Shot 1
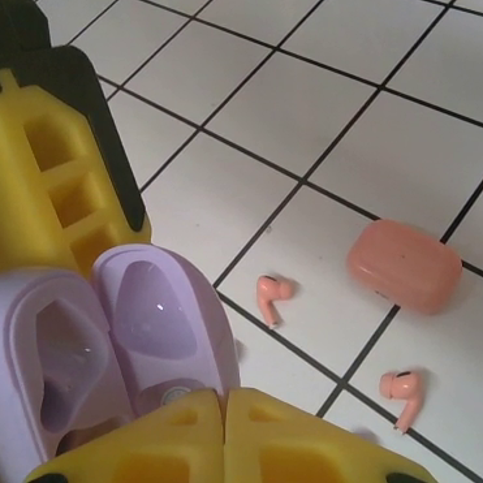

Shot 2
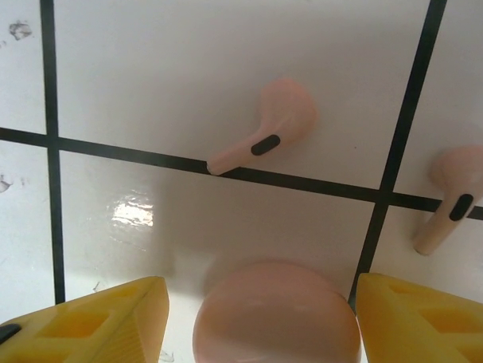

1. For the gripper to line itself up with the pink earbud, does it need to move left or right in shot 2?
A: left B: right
B
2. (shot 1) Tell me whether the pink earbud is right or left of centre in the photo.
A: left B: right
B
